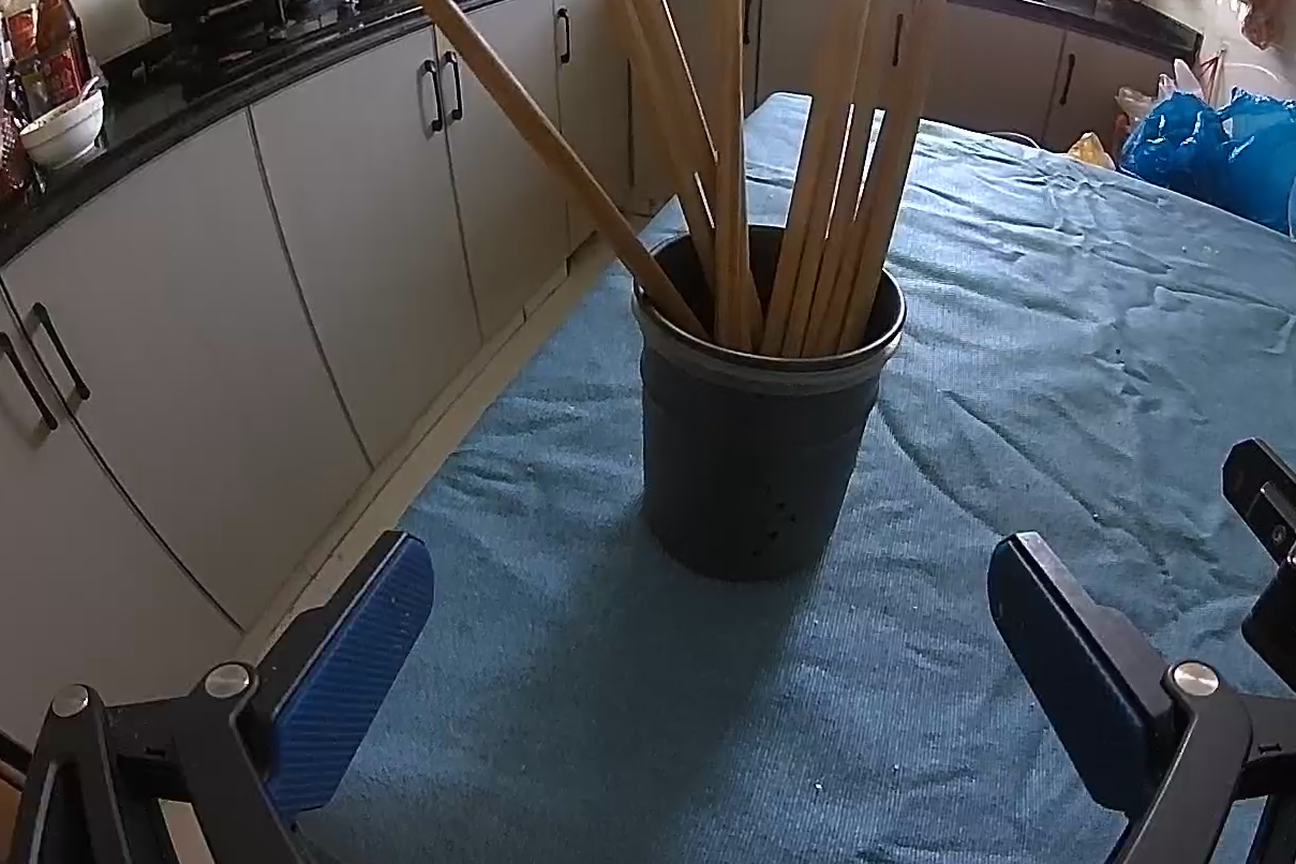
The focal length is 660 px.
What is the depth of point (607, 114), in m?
1.613
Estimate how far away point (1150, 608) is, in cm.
20.9
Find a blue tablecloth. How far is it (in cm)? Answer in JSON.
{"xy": [1041, 381], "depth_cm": 31.9}
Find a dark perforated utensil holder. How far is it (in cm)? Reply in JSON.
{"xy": [759, 445], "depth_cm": 18.1}
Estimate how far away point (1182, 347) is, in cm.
35.2
